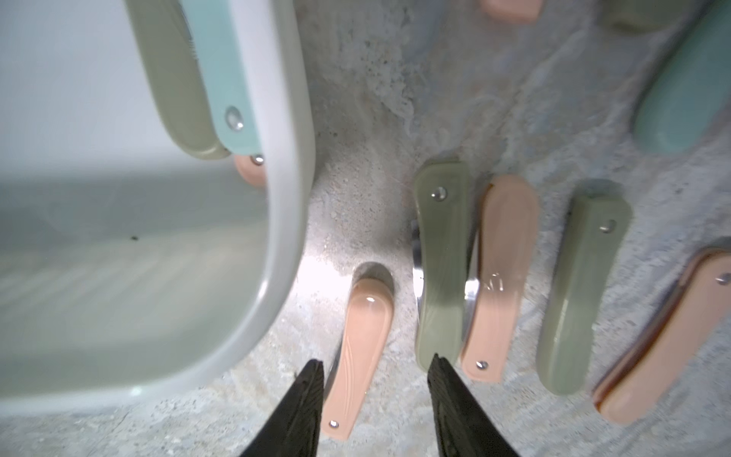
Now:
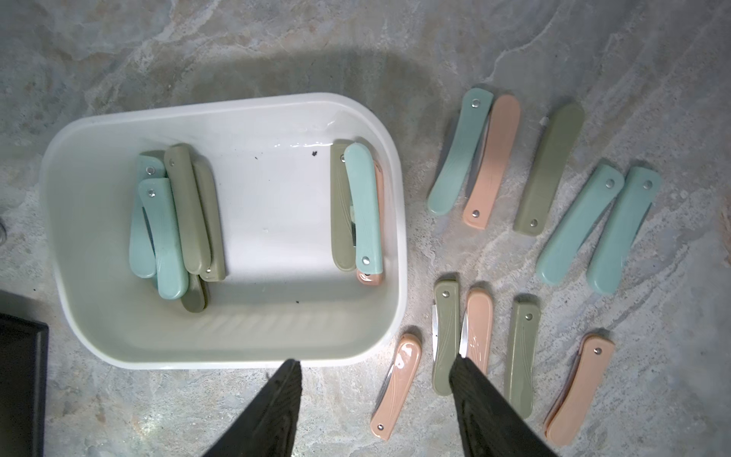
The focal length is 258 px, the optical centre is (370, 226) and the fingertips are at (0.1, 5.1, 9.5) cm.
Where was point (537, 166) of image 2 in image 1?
out of view
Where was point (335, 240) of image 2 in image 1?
[161, 83]
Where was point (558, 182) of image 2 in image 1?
out of view
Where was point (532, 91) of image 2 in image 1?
out of view
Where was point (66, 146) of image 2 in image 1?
out of view
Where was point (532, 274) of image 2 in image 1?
[623, 137]
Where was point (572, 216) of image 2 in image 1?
out of view
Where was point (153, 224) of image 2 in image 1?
out of view
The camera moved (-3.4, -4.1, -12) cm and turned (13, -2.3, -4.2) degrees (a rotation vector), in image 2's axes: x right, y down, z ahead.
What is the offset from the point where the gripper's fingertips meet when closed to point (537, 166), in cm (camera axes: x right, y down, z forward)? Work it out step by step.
In image 1: out of view, so can't triangulate
Depth ~ 20.4 cm
Right of the camera ~ 13.2 cm
Down from the camera ~ -4.4 cm
From the fingertips = (right, down, depth) - fingertips = (13.2, -4.4, 20.4) - (0.1, 5.1, 9.5) = (13.1, -9.5, 10.9) cm
Between the fingers? no
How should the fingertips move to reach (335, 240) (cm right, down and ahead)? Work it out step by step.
In image 1: (161, 83)
Lens distortion: small
Without the rotation = (161, 83) rotated by (-13, 2.3, 4.2) degrees = (204, 143)
Parallax in x = 204 - 335 = -131 px
Pixels from centre = 204 - 370 = -166 px
Depth = (focal length * move right - pixels from centre * move ahead) / parallax = (258 * (-3.4) - (-166) * (-12)) / (-131) = (-877.2 - 1992) / (-131) = -2869.2 / (-131) = 21.9 cm
Right of the camera = (x - centre x) * depth / focal length = (335 - 370) * 21.9 / 258 = -3.0 cm
Down from the camera = (y - centre y) * depth / focal length = (240 - 226) * 21.9 / 258 = 1.2 cm
From the fingertips = (right, down, depth) - fingertips = (-3.0, 1.2, 21.9) - (0.1, 5.1, 9.5) = (-3.1, -3.9, 12.4) cm
Between the fingers? no
